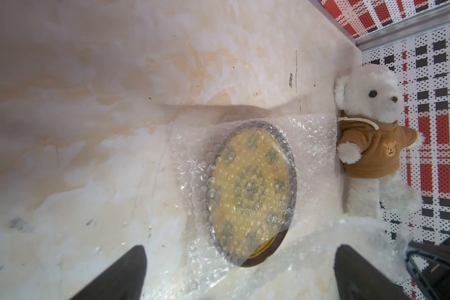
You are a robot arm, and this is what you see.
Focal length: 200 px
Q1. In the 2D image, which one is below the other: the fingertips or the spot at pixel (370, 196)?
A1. the fingertips

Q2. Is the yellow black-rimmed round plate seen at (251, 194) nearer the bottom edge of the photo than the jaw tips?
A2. no

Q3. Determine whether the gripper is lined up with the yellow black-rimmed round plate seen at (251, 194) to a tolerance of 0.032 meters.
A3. no

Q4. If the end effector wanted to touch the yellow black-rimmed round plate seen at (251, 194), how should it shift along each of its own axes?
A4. right by 0.014 meters / down by 0.069 meters / forward by 0.126 meters

